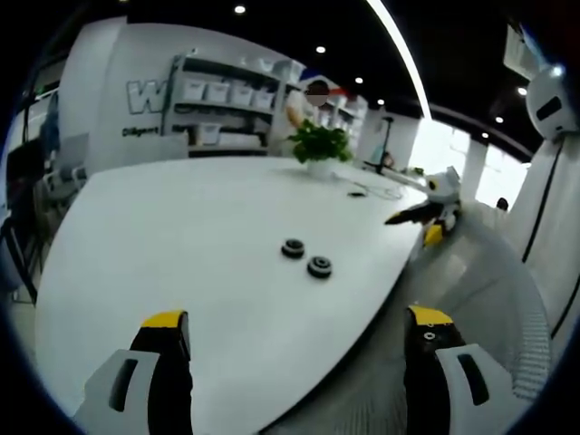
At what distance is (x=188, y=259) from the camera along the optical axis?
0.912 feet

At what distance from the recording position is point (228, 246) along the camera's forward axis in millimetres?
338

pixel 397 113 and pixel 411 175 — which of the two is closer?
pixel 411 175

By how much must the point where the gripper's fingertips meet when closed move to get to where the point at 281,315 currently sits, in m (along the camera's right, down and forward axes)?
(-0.020, 0.062, 0.111)

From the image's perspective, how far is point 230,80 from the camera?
83.46 inches

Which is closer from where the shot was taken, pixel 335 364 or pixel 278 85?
pixel 335 364

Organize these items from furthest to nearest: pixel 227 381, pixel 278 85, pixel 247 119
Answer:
pixel 247 119 > pixel 278 85 > pixel 227 381

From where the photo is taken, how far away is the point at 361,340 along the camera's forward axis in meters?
0.223

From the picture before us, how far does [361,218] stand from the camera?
1.926 feet

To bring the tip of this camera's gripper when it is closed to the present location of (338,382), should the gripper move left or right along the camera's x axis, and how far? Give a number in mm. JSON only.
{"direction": "right", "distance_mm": 46}

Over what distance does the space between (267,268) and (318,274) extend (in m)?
0.082

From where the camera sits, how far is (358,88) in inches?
153.81

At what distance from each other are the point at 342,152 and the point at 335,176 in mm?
275

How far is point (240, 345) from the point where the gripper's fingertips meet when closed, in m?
0.116

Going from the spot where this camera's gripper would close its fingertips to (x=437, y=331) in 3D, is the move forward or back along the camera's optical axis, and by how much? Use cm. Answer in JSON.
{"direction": "back", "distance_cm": 5.2}

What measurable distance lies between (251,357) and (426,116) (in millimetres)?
5555

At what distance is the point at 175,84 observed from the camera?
53.02 inches

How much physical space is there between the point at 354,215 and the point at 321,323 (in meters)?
0.444

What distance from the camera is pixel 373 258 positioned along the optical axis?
1.274ft

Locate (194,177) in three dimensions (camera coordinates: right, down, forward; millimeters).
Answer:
(-396, -178, 678)

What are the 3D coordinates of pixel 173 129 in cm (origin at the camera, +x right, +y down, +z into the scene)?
(-162.5, -125.0, 200.6)

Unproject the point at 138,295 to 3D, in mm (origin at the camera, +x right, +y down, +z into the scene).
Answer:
(-212, 100, 183)

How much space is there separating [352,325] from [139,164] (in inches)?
49.67

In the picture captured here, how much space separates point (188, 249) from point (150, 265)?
0.078 m

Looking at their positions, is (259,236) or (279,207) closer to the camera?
(259,236)

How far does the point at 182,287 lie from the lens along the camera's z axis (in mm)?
225

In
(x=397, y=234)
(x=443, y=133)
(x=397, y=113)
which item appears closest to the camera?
(x=397, y=234)
